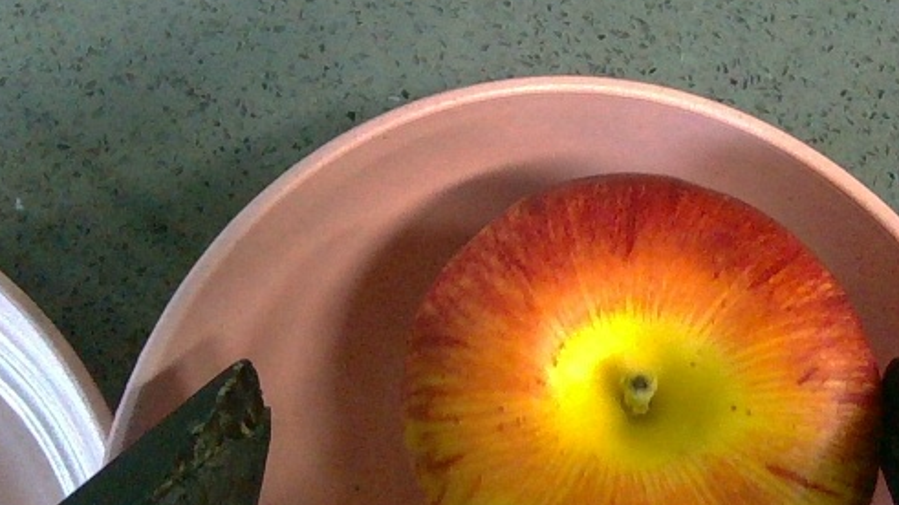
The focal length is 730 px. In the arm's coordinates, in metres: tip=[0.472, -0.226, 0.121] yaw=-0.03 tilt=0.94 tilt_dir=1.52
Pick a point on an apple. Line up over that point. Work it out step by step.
Apple: pixel (643, 408)
Going straight down, the gripper lands at: (555, 371)
Error right in the image ≈ 0.009 m
Error up in the image ≈ -0.007 m
Image right, in the arm's axes = (cos(yaw), sin(yaw)) = (cos(-0.03), sin(-0.03)) = (1.000, -0.030)
Image up, in the arm's axes = (-sin(yaw), cos(yaw)) = (0.030, 1.000)
Move = error right * image right + error up * image up = 0.009 * (1.000, -0.030) + (-0.007) * (0.030, 1.000) = (0.009, -0.007) m
Goal = tip + move = (0.472, -0.226) + (0.009, -0.007) = (0.481, -0.233) m
Distance to move = sqrt(0.009^2 + (-0.007)^2) = 0.011 m
Lined up already (within 0.02 m)? 0.011 < 0.02, so yes
